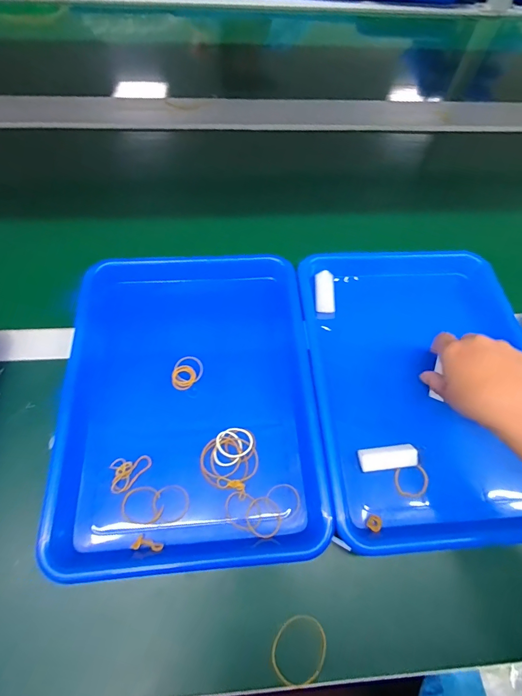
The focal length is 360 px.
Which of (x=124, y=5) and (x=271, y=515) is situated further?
(x=124, y=5)

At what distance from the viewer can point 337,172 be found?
4.606 feet

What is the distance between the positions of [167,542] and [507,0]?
1.319 m

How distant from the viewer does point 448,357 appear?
33.9 centimetres

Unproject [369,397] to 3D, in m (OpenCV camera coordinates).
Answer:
(0.123, 0.056, 0.415)

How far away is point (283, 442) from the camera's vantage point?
0.368m

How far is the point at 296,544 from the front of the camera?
31.9 cm

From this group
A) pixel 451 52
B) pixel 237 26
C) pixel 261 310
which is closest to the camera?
pixel 261 310

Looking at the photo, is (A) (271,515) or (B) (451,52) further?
(B) (451,52)

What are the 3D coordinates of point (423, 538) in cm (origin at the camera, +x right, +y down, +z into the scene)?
(14.6, 17.2, 32.8)

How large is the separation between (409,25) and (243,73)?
25.53 inches

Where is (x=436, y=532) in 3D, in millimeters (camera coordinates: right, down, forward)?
(159, 168, 331)

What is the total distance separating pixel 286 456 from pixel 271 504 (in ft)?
0.155

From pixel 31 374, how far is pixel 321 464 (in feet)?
1.067

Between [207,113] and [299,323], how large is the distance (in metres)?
0.544

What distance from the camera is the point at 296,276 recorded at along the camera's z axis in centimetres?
43.9

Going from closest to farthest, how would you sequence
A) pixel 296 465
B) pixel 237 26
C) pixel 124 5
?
pixel 296 465 → pixel 124 5 → pixel 237 26

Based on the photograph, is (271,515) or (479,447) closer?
(271,515)

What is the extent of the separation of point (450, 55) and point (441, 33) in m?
0.061

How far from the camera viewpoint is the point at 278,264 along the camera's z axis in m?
0.438

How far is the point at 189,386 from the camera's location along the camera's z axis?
39.3 cm

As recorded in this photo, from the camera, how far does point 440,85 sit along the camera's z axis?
110.2cm

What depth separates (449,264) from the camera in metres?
0.465
